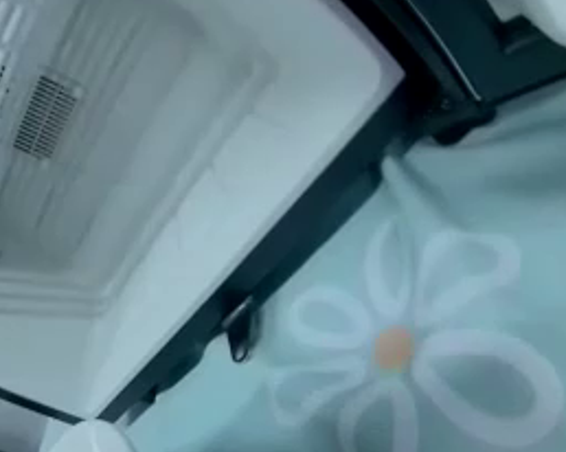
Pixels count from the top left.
Query: Along the viewing direction, how far away is the spot at pixel (119, 189) in meters? Just the number.
Result: 0.370
Query: Tell me the distance from the camera to the spot at pixel (308, 352). (Unit: meters) Just the number.
Result: 0.191
Query: Distance of the spot at pixel (244, 194) from the lens in meters? Just the number.
Result: 0.255
Query: Tell me the depth offset from the spot at pixel (110, 398) to the spot at pixel (150, 102). (Unit: meters) Just the number.
Result: 0.109
Query: What's the as-the-crow-flies distance from the spot at pixel (16, 233) to the spot at pixel (308, 352) in meters? Just the number.
Result: 0.384
Query: From the camera, how far is the spot at pixel (16, 233) in meters? Just the number.
Result: 0.339
Query: how far between the spot at pixel (95, 222) and the spot at pixel (150, 102)
(Unit: meters) Just the number.
Result: 0.156
